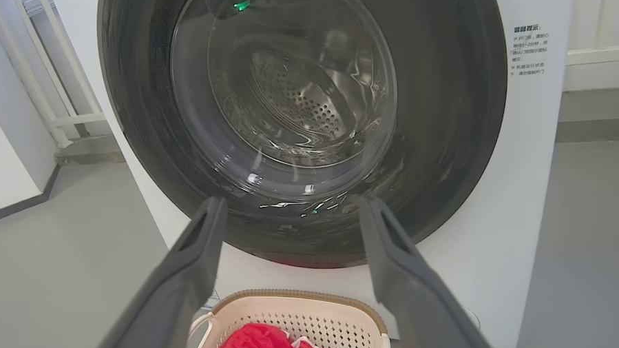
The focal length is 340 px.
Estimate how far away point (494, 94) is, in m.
0.279
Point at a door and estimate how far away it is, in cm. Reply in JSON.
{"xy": [441, 76], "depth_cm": 29.6}
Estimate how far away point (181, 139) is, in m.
0.463
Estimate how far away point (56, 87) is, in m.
1.563
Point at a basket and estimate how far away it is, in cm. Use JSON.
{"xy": [317, 317], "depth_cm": 51.0}
